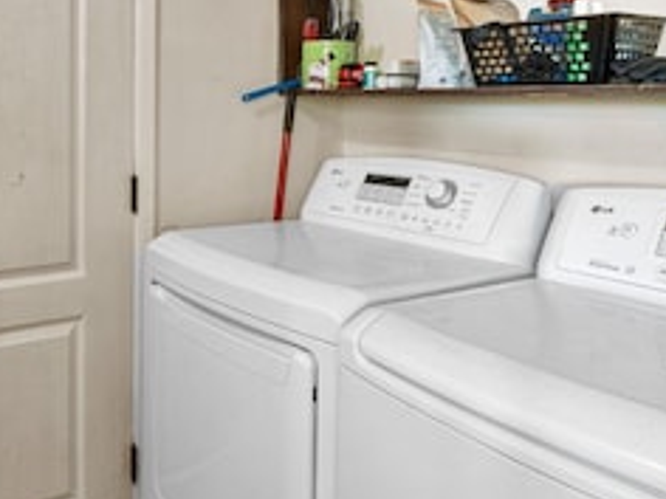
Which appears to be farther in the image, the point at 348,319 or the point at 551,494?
the point at 348,319

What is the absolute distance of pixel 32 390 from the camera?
175cm

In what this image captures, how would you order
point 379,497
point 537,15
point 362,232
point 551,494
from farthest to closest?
1. point 362,232
2. point 537,15
3. point 379,497
4. point 551,494

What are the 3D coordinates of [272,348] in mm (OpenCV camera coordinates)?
(-119, 166, 1344)

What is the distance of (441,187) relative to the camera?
1778mm

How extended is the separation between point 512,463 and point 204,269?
2.37 ft

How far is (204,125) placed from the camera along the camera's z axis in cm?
197

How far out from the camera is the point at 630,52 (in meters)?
1.50

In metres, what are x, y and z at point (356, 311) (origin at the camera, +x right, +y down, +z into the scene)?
(0.02, 0.09, 1.24)

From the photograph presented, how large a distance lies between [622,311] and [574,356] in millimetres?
309

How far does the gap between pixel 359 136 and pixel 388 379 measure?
49.3 inches

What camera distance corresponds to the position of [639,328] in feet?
4.20

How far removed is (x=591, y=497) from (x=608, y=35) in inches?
34.4

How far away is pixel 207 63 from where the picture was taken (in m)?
1.94

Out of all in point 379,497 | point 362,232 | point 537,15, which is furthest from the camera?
point 362,232

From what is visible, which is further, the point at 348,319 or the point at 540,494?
the point at 348,319

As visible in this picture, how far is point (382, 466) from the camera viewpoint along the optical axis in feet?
3.81

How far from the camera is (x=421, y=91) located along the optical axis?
1784mm

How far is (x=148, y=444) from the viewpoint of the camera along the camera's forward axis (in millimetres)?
1808

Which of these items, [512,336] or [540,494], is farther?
[512,336]

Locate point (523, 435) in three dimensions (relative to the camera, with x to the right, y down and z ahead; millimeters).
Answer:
(204, 205, 980)

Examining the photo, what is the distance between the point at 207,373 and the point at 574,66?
0.93m

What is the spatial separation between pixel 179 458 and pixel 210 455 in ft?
0.51
